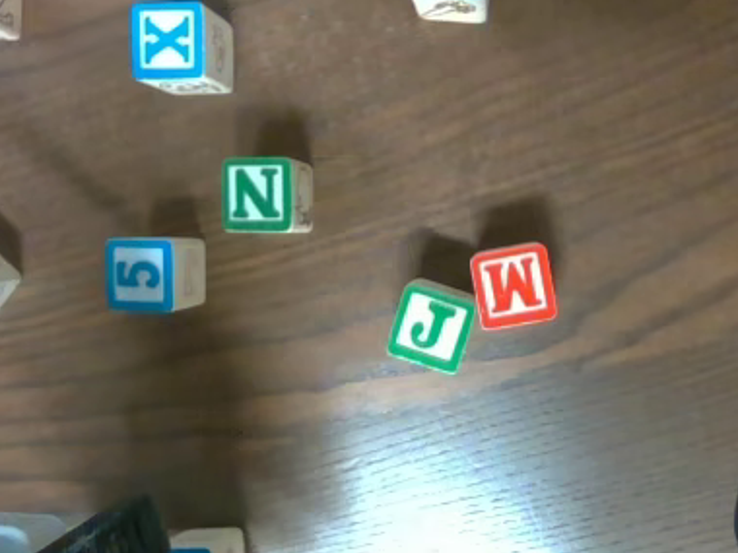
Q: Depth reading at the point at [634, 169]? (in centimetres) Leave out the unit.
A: 26.0
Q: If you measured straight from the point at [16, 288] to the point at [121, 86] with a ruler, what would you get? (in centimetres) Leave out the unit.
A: 11.1
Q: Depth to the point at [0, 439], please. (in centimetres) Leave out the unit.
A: 33.2
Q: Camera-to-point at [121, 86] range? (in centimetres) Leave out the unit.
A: 30.4
